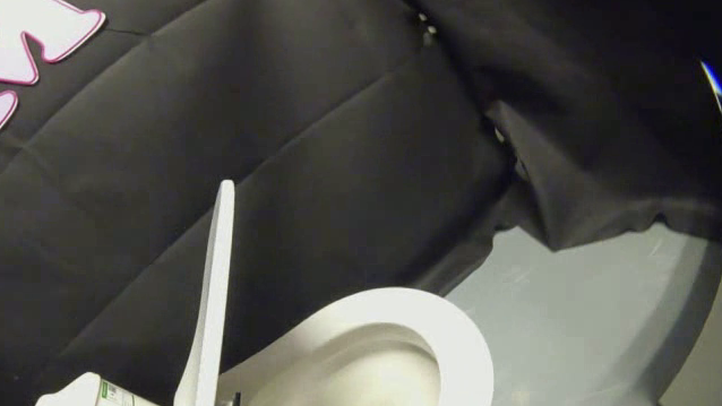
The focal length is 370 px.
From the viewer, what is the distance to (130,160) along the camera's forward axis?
57.8 centimetres

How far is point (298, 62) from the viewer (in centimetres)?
70.1

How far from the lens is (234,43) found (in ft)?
2.08

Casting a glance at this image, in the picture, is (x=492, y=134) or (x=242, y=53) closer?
(x=242, y=53)

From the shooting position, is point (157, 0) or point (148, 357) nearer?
point (157, 0)

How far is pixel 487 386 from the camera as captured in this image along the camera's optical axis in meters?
0.33

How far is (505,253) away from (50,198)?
1074 mm

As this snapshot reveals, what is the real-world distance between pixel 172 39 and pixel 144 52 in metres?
0.06

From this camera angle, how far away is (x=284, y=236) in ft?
2.47

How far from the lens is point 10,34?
0.40 m

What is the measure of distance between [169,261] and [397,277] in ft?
1.81

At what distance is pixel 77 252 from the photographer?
1.787 ft

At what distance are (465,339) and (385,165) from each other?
1.707 ft

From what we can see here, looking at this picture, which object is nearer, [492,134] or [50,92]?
[50,92]

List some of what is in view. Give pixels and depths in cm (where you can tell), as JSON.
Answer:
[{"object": "open bowl", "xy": [380, 402]}, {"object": "white seat", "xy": [461, 380], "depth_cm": 35.0}, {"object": "lid", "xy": [212, 300]}]

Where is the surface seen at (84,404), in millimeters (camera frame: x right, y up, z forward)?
(-352, -305, 318)

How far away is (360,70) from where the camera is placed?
2.520ft

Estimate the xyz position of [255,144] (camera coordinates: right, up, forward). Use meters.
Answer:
(-0.195, 0.134, 0.689)
